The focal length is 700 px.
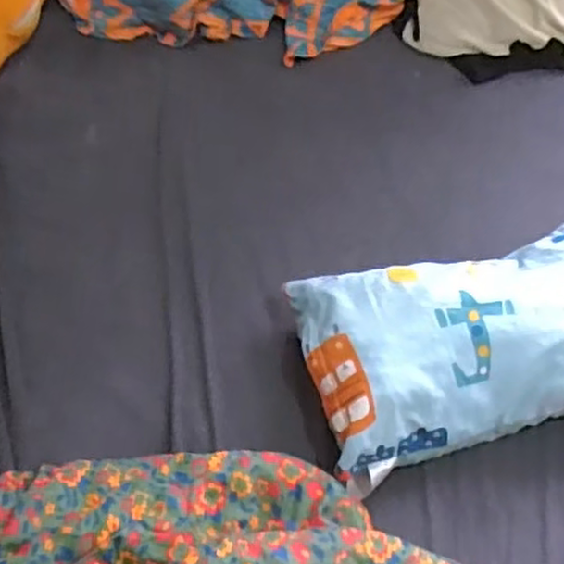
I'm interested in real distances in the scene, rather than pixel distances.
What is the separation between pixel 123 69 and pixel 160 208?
333 mm

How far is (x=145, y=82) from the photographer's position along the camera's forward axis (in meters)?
1.20

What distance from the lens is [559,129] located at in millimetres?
1118

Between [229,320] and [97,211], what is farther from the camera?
[97,211]

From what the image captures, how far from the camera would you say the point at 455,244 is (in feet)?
3.32

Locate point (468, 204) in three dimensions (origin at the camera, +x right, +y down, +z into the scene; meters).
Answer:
(0.272, -0.111, 1.048)

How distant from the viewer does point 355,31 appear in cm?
125.4

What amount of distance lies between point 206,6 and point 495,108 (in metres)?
0.51

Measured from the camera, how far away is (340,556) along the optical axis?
685 millimetres

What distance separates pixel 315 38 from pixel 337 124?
19.8cm

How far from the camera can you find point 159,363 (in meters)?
0.89

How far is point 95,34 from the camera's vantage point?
1.29 meters

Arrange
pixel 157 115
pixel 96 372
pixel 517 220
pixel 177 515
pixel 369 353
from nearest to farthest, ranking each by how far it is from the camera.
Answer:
pixel 177 515 → pixel 369 353 → pixel 96 372 → pixel 517 220 → pixel 157 115

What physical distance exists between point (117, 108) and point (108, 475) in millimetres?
645

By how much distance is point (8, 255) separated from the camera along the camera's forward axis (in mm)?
987

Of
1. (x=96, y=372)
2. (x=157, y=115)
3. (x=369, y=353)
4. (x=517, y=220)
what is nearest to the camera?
(x=369, y=353)

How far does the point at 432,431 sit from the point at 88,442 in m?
0.41

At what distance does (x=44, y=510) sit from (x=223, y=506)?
18.4 centimetres

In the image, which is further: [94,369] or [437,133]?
[437,133]

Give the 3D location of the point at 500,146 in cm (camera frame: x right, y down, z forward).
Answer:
(33.2, -20.2, 110.1)

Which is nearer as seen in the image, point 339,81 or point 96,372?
point 96,372

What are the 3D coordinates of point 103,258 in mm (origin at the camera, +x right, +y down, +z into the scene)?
(-251, -30, 988)

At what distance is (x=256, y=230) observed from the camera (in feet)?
3.33
